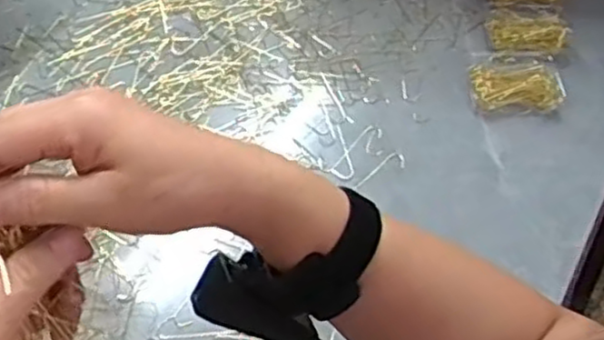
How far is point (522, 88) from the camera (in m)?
0.608
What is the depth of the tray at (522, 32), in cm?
66.1
